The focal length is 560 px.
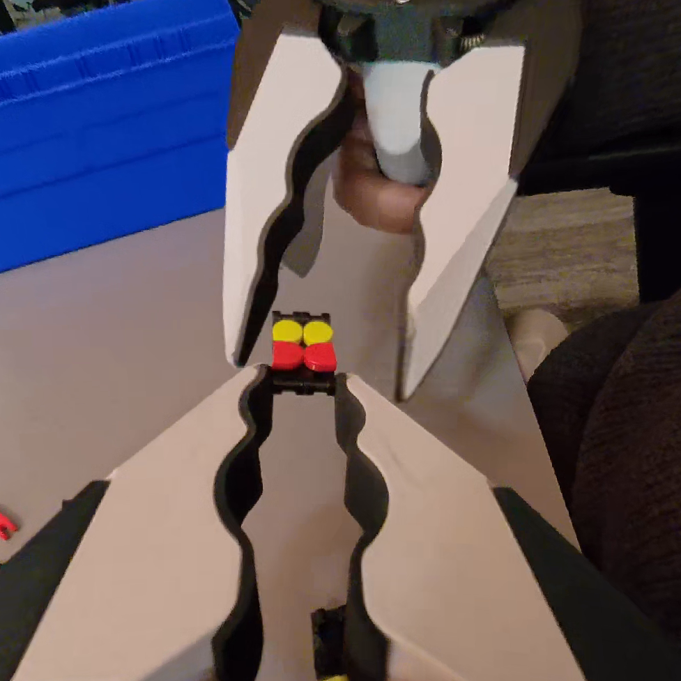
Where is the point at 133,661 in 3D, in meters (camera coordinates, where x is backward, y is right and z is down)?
(-0.060, -0.025, 0.038)

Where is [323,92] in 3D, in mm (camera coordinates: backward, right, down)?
(-179, -6, -70)

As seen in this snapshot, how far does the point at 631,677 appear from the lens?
0.203 feet

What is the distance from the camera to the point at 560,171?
1.096 feet

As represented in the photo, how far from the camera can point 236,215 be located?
0.170 metres

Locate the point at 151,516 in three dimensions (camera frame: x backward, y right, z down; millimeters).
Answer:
(-83, -30, 28)

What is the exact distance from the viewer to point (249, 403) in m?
0.117

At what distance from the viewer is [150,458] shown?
0.097 metres

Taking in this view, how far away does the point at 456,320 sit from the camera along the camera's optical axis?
0.156m

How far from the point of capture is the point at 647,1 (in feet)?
0.977

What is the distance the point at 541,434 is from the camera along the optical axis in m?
0.236

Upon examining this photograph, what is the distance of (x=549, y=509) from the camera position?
0.685 ft
